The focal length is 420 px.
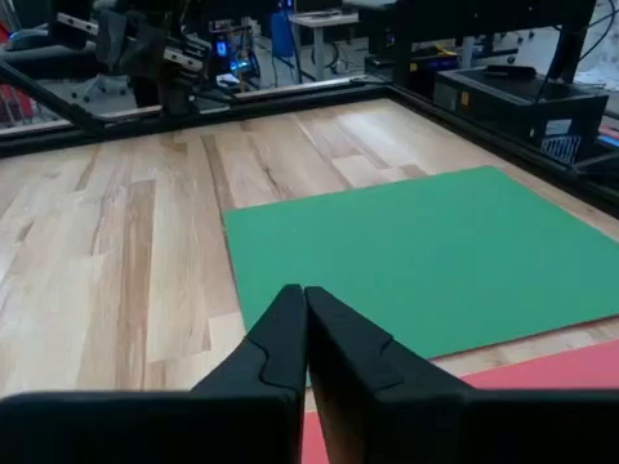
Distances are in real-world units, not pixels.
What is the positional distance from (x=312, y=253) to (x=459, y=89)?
4.093 ft

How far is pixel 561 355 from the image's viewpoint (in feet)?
0.89

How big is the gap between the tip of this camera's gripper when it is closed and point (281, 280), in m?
0.24

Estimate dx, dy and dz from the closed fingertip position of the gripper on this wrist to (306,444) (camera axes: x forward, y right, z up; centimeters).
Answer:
(12.4, -0.2, -10.0)

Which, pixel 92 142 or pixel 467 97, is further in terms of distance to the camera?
pixel 467 97

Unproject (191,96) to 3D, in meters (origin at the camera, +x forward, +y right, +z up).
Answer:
(0.704, -0.204, 0.235)

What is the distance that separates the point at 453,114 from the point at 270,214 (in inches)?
13.66

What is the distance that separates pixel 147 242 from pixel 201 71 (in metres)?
0.26

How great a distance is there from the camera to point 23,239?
0.42 m

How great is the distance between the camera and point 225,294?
33.5cm

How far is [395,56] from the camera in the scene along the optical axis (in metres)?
1.20

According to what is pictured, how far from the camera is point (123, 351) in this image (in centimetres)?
28.7

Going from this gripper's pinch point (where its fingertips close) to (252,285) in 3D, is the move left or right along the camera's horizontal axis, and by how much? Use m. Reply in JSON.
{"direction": "left", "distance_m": 0.047}

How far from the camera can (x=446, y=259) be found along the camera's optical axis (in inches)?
14.08

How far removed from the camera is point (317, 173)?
0.51m

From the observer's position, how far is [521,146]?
1.675 ft

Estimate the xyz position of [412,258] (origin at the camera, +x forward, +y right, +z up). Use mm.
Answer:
(361, 85, -22)

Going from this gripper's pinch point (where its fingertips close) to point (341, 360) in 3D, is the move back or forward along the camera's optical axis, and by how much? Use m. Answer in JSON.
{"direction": "back", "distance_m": 0.038}

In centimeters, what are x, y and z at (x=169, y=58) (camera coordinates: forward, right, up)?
(51.9, -17.9, 22.2)

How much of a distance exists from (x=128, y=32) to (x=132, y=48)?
0.058 ft

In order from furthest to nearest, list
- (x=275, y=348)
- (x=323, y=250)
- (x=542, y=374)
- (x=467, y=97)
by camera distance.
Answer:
(x=467, y=97), (x=323, y=250), (x=542, y=374), (x=275, y=348)

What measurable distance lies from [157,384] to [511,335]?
0.23 metres

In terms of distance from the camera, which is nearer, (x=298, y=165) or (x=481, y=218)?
(x=481, y=218)

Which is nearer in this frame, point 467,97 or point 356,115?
point 356,115

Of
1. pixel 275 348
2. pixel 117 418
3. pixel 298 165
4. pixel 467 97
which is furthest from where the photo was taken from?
pixel 467 97

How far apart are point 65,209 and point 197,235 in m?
0.19

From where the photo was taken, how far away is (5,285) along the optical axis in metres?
0.35
